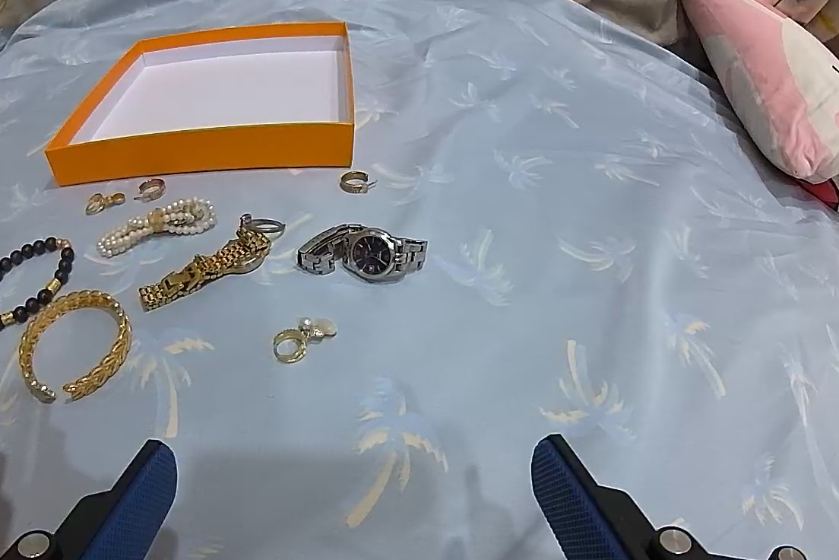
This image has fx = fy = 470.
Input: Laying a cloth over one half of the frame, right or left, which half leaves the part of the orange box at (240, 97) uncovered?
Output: Right
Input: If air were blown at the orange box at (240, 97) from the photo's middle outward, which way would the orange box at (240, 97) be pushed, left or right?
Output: Left
